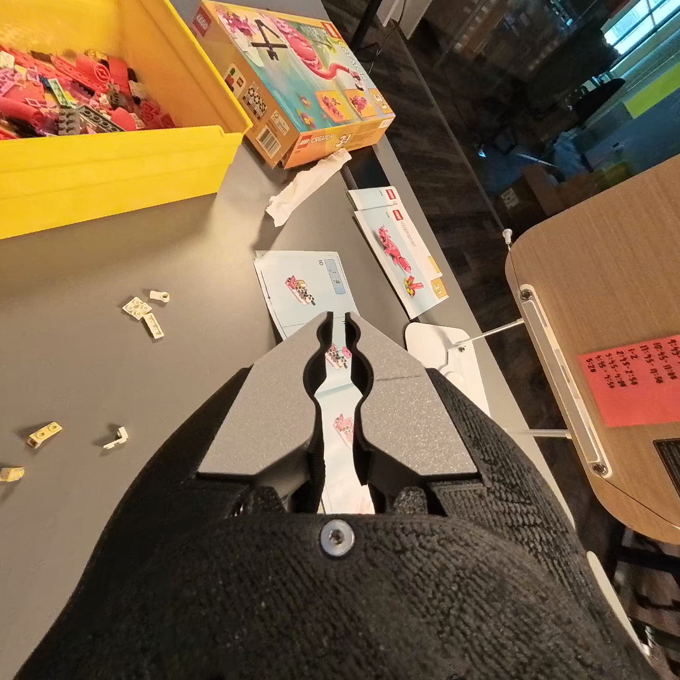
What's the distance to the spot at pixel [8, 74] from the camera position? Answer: 26.4 centimeters
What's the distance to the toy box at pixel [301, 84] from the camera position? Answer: 39.6 centimeters
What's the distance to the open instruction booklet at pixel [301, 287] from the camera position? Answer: 37.2 centimeters
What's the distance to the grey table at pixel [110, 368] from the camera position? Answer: 24.5 centimeters
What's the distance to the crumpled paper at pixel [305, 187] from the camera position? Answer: 41.5 centimeters
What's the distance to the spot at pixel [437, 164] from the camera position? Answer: 221.3 centimeters
